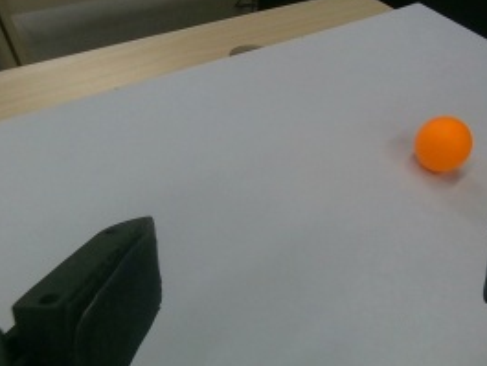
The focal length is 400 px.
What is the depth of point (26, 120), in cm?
28.5
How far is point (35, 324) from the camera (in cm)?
6.2
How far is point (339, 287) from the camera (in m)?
0.23
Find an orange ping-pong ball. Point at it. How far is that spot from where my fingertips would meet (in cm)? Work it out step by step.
Where the fingertips would meet: at (317, 238), depth ≈ 11.4 cm
Orange ping-pong ball: at (443, 138), depth ≈ 27.8 cm
Forward = object depth - fingertip depth = 27.8 - 11.4 = 16.4 cm
Right of the fingertips ≈ 10.2 cm
Down from the fingertips ≈ -5.8 cm
Straight-line distance = sqrt(forward^2 + right^2 + down^2) = sqrt(16.4^2 + 10.2^2 + (-5.8)^2) = 20.2 cm
